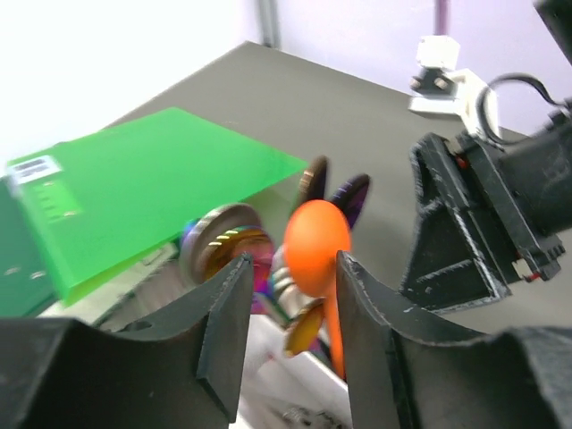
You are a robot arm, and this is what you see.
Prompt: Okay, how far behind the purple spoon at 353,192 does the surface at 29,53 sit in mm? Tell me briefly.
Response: Depth difference is 256 mm.

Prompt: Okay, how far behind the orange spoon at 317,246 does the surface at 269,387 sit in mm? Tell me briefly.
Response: Depth difference is 151 mm.

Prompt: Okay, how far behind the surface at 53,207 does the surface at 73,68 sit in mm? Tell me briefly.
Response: Depth difference is 135 mm.

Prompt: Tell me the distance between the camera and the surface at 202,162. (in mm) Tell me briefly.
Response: About 398 mm.

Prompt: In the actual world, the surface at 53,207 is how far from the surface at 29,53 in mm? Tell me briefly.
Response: Around 233 mm.

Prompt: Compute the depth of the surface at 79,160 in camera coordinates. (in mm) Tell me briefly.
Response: About 430 mm.

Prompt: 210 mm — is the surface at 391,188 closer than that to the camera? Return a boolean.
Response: false

